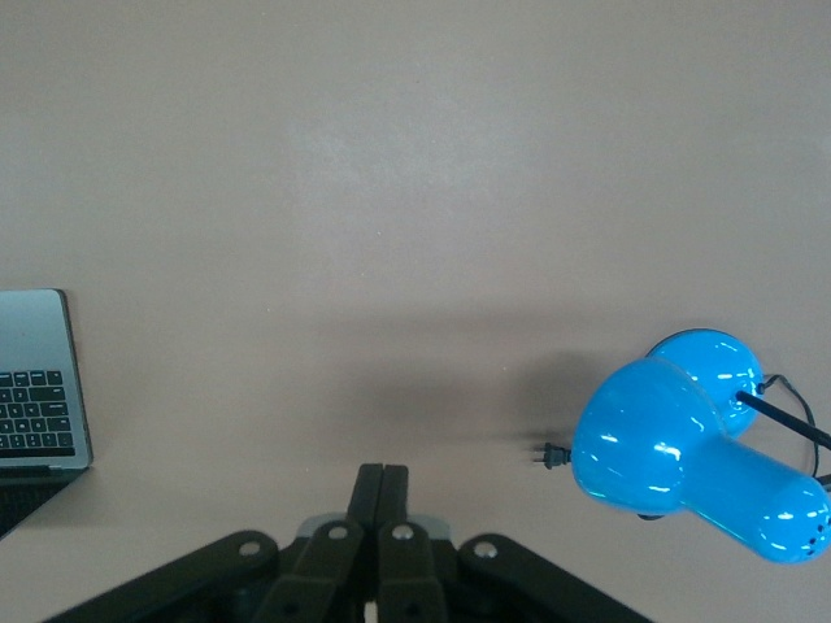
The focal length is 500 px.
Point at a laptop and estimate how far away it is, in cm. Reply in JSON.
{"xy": [39, 382], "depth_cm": 56.1}
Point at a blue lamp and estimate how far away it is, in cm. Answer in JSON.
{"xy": [695, 454], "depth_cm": 31.2}
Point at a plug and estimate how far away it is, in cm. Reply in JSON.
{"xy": [552, 454], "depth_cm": 55.9}
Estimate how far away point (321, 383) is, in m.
0.565
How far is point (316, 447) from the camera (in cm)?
57.8
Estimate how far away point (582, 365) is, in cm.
55.5
